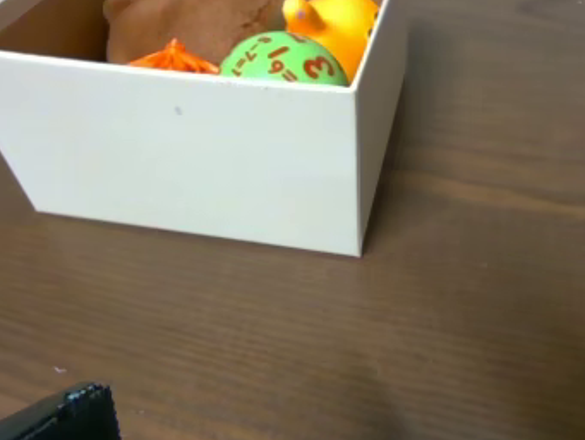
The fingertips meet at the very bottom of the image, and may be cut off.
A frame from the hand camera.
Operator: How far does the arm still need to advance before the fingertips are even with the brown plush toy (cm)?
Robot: roughly 26.7 cm
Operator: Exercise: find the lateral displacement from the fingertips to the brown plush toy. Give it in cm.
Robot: left: 9.8 cm
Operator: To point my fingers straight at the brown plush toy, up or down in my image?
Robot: up
